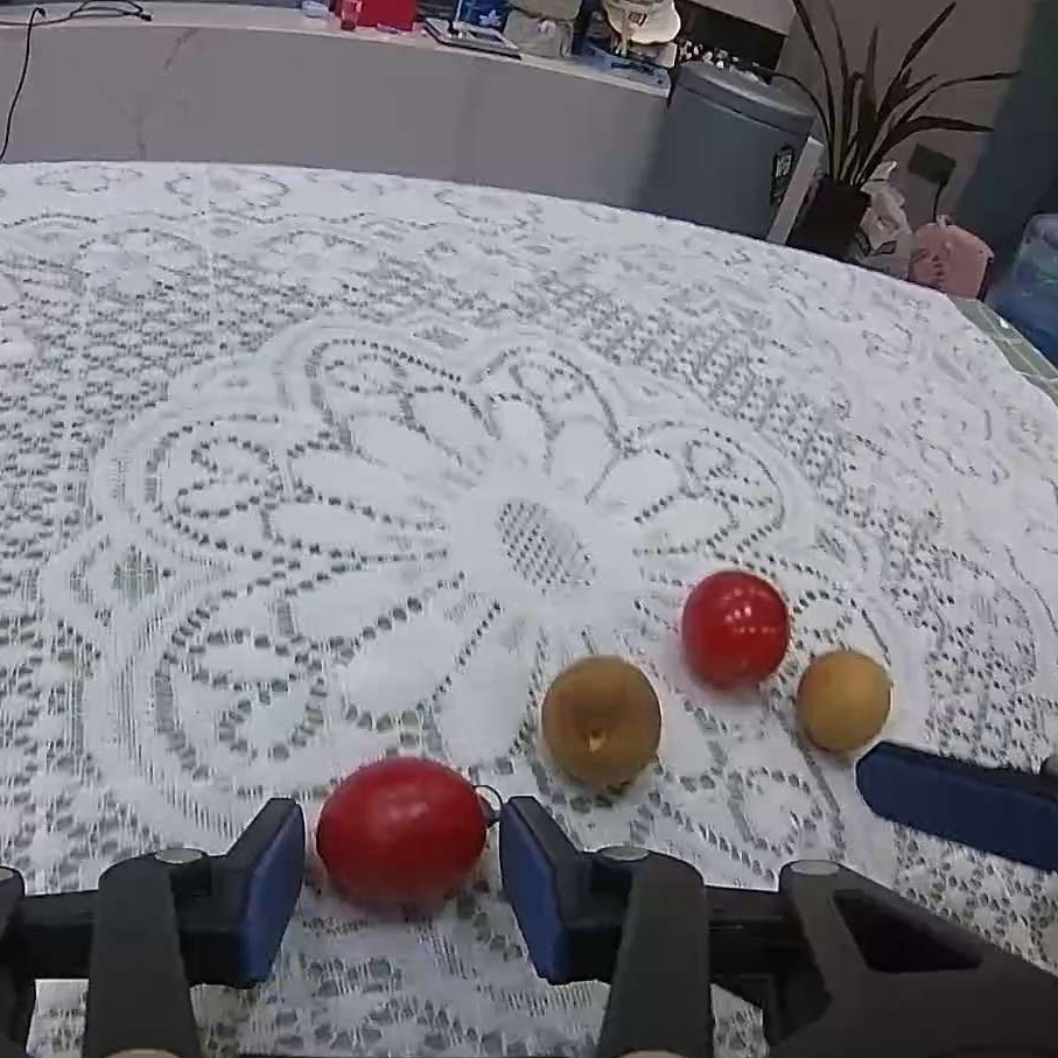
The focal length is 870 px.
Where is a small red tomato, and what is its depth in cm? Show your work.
Location: (399, 831)
Edge pixels: (401, 757), (401, 904)
Size in pixels = 904 - 757 = 147 px
Real size ≈ 2.7 cm
Depth = focal length · real size / size in pixels = 870 · 2.7 / 147 = 16.0 cm
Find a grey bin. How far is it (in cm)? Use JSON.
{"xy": [730, 141], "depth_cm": 122.0}
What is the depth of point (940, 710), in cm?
23.0
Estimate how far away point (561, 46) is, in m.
1.365
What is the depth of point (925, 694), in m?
0.234
